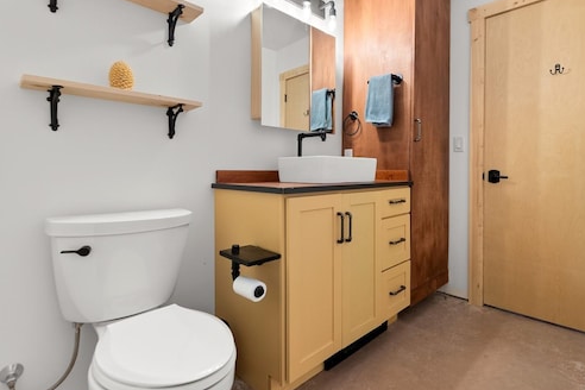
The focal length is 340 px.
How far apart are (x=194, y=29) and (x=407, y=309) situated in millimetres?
2119

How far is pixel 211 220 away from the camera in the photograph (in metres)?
1.73

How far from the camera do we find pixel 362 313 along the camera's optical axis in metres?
1.70

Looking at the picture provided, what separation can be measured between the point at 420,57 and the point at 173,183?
1663 millimetres

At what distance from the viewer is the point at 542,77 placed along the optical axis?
1.95 metres

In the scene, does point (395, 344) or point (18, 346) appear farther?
point (395, 344)

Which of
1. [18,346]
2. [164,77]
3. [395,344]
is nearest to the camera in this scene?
[18,346]

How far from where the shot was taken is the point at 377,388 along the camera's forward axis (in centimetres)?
150

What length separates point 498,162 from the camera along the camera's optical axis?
2178 mm

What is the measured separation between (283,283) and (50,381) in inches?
36.2

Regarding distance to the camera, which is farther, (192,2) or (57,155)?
(192,2)

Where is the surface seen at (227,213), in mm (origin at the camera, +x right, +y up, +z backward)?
(-300, -83, -1645)

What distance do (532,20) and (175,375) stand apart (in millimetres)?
2654

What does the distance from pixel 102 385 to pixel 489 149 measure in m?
2.40

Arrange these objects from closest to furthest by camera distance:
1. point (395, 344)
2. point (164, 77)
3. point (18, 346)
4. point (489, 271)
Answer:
point (18, 346) → point (164, 77) → point (395, 344) → point (489, 271)

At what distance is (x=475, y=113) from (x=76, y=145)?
7.67 ft

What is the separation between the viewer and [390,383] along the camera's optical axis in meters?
1.53

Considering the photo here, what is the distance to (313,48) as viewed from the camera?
2122mm

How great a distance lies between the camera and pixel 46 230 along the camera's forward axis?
124cm

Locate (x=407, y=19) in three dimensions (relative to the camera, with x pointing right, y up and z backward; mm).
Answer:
(729, 1109, -2004)

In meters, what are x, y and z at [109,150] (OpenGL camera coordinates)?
(-0.73, 0.19, -1.43)

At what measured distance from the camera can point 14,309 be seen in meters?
1.29
